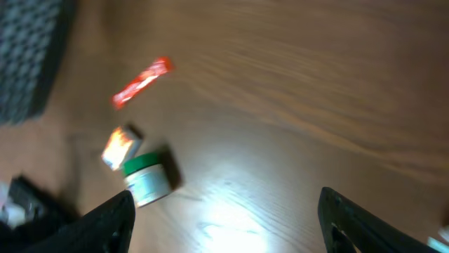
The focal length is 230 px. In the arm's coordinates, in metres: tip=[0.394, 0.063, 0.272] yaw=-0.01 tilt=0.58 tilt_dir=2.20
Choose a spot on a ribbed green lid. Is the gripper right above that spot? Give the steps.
Ribbed green lid: pixel (145, 160)
Spot straight below the gripper: (289, 152)
Error right in the picture ~ -0.241 m
Error up in the picture ~ -0.020 m
Picture right, in the arm's axes = (cos(yaw), sin(yaw)) = (cos(-0.01), sin(-0.01)) = (1.000, -0.010)
Picture up, in the arm's axes = (-sin(yaw), cos(yaw)) = (0.010, 1.000)
Move = error right * picture right + error up * picture up = -0.241 * (1.000, -0.010) + (-0.020) * (0.010, 1.000) = (-0.241, -0.018) m
Goal = tip + move = (0.394, 0.063) + (-0.241, -0.018) = (0.153, 0.045) m
Distance to move = sqrt((-0.241)**2 + (-0.018)**2) = 0.242 m
Lined up (within 0.02 m)? 0.242 >= 0.02, so no
